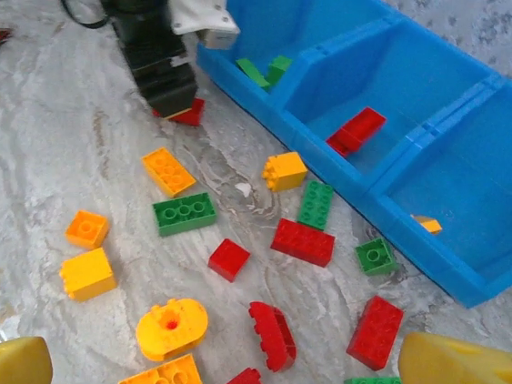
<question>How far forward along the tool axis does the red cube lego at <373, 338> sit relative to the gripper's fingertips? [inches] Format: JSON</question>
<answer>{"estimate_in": 7.3}</answer>
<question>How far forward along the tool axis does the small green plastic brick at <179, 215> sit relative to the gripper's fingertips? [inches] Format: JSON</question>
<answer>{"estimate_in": 10.9}</answer>
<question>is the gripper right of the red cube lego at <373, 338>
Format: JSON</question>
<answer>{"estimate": false}</answer>
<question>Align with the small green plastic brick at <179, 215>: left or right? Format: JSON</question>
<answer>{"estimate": "left"}</answer>
